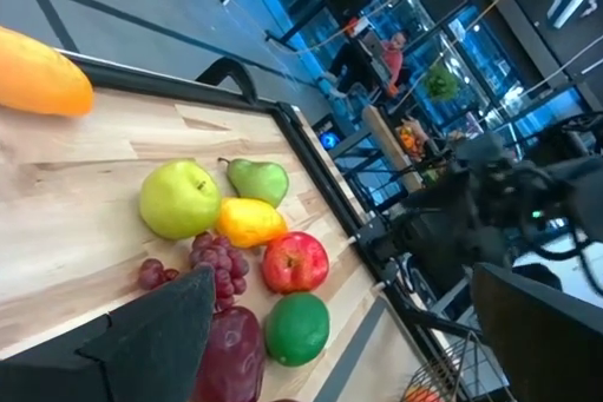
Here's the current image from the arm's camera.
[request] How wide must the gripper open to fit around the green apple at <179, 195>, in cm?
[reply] About 7.4 cm
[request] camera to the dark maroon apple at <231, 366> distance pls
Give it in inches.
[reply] About 11.6 in
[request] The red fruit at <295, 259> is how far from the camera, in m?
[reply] About 0.456 m
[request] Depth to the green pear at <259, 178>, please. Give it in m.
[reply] About 0.514 m
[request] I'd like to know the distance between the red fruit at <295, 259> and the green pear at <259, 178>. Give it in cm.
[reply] About 12.8 cm
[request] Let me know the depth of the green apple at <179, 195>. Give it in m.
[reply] About 0.355 m
